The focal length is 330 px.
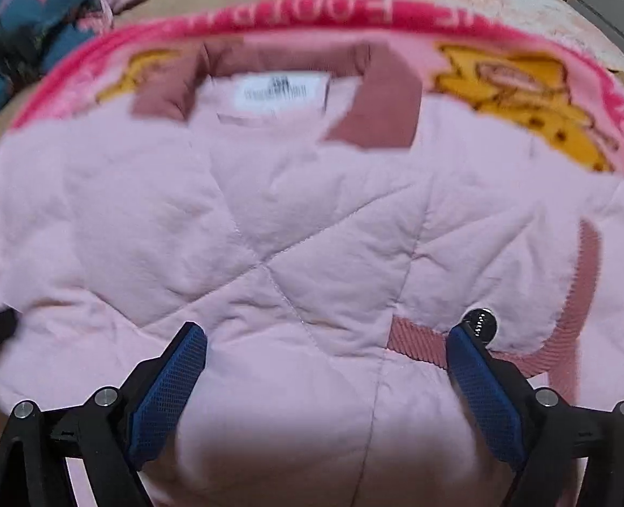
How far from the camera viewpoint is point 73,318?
0.339 ft

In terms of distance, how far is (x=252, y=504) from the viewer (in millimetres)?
76

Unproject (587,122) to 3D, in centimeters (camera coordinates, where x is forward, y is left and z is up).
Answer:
(23.4, -28.6, 13.5)

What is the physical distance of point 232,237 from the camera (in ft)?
0.372

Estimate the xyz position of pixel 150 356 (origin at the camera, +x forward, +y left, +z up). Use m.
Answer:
(0.102, 0.057, -0.036)

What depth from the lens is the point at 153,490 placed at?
3.05 inches

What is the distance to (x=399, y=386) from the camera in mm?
94

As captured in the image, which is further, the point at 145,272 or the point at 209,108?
the point at 209,108

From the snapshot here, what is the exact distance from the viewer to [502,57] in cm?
28.7

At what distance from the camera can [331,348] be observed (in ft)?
0.333

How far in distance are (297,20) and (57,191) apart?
33.3cm

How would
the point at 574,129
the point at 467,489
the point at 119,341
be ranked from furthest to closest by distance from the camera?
the point at 574,129 → the point at 119,341 → the point at 467,489

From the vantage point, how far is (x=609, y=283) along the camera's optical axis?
0.105m

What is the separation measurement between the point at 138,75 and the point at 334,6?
25.4 centimetres

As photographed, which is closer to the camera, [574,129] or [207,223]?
[207,223]

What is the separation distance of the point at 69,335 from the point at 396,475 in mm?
124

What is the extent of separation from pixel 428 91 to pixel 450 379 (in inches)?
10.14

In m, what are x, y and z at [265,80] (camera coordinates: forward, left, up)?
(0.252, 0.041, 0.146)

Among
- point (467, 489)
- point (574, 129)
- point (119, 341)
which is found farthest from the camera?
point (574, 129)

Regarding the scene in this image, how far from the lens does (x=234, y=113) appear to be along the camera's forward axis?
0.773 ft

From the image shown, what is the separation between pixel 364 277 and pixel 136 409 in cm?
8.0

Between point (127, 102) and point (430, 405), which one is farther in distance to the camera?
point (127, 102)

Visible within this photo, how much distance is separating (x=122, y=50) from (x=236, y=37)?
19.2cm
